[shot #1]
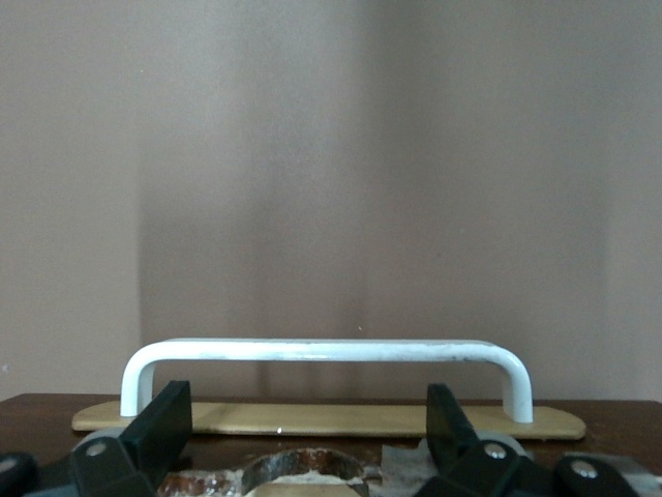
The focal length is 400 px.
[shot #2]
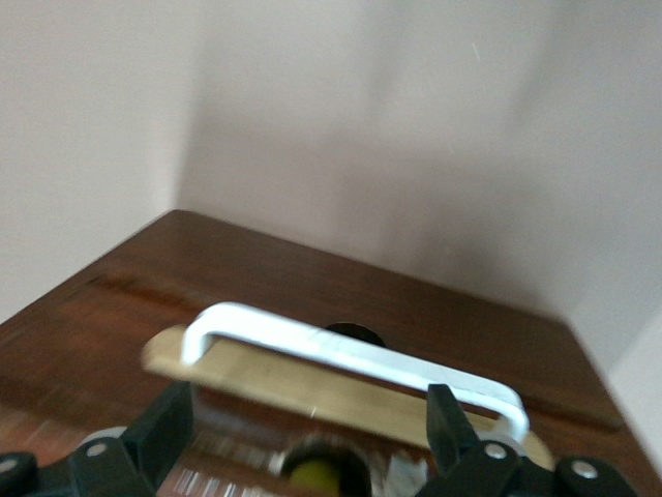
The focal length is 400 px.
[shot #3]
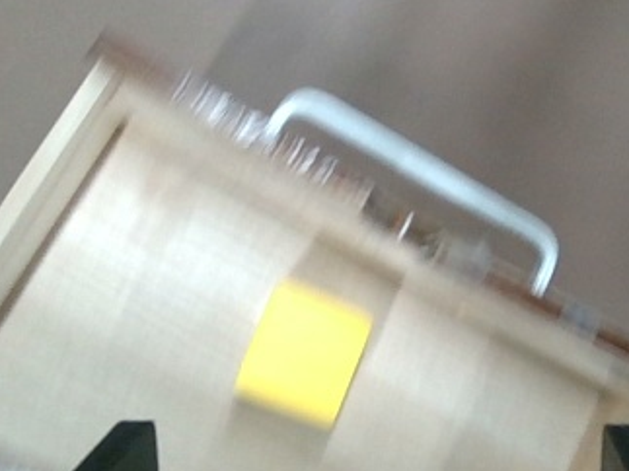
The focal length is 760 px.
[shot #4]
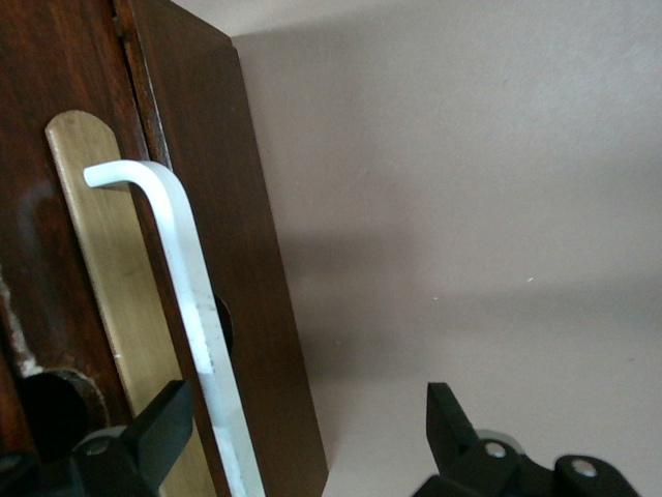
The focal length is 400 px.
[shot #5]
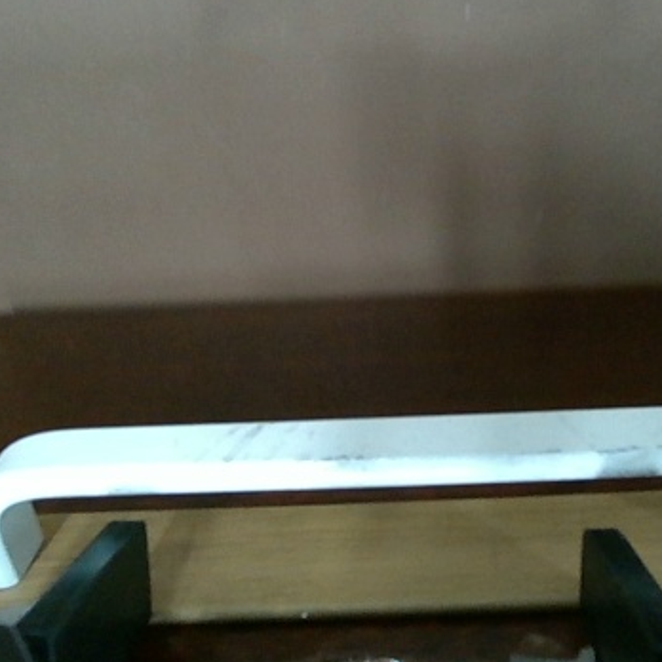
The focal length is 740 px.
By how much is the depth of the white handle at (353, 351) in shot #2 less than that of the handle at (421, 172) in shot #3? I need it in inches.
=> 13.8 in
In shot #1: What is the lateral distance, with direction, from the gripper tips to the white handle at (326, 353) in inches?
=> right by 0.3 in
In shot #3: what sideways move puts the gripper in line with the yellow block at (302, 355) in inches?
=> left by 2.0 in
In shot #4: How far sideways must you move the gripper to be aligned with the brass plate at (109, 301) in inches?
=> left by 2.7 in
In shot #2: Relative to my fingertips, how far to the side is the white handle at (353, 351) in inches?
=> right by 0.7 in
